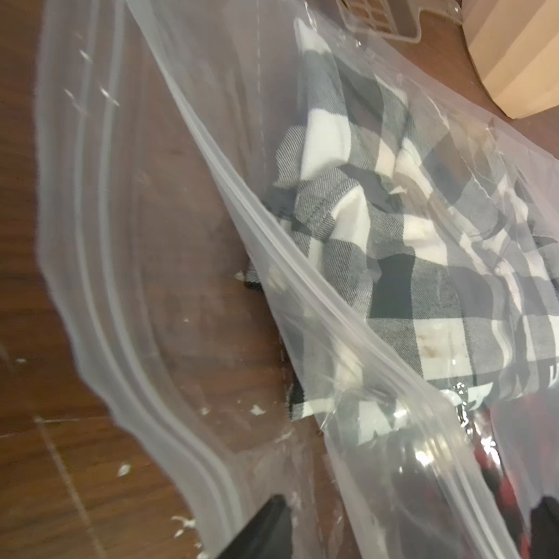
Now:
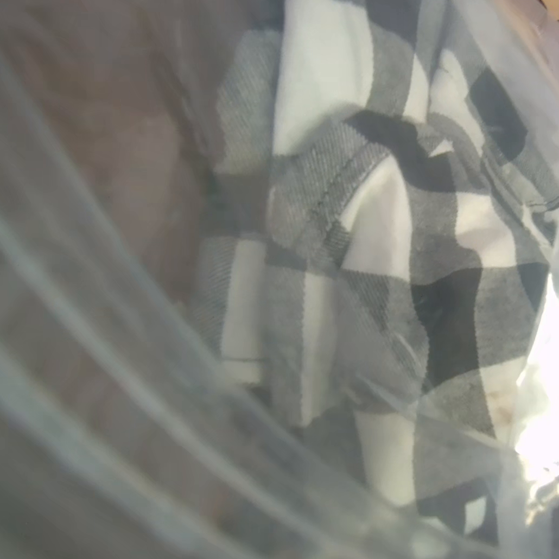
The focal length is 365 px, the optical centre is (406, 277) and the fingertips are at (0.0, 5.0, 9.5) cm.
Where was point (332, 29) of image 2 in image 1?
[330, 126]
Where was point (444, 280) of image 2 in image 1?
[387, 258]
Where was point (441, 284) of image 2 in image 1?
[385, 259]
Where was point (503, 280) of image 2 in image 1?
[435, 271]
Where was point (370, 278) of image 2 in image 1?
[342, 242]
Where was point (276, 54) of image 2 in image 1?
[303, 136]
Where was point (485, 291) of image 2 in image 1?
[419, 273]
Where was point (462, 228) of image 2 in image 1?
[408, 236]
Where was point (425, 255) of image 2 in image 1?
[380, 245]
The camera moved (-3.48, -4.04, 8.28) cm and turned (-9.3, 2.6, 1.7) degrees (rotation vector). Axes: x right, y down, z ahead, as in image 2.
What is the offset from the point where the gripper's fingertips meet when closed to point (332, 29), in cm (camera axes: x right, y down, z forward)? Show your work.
Same point in image 1: (330, 126)
Lens distortion: small
Without the rotation = (330, 126) rotated by (9.3, -2.6, -1.7) degrees = (299, 52)
Shift in x = 299 - 332 = -33 px
Pixels from centre = 299 - 406 = -107 px
Depth = (focal length * move right - pixels from centre * move ahead) / shift = (365 * (-3.48) - (-107) * 8.28) / (-33) = (-1270.2 - (-885.96)) / (-33) = -384.24 / (-33) = 11.6 cm
Right of the camera ~ -2.3 cm
Down from the camera ~ -7.4 cm
From the fingertips = (right, down, depth) - fingertips = (-2.3, -7.4, 11.6) - (0.0, 5.0, 9.5) = (-2.3, -12.4, 2.1) cm
Between the fingers? no
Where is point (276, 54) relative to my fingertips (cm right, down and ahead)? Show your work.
Same point in image 1: (303, 136)
Lens distortion: small, but non-square pixels can throw off triangulation
Depth ~ 10.5 cm
Right of the camera ~ -3.7 cm
Down from the camera ~ -6.0 cm
From the fingertips = (right, down, depth) - fingertips = (-3.7, -6.0, 10.5) - (0.0, 5.0, 9.5) = (-3.7, -11.0, 1.0) cm
Between the fingers? no
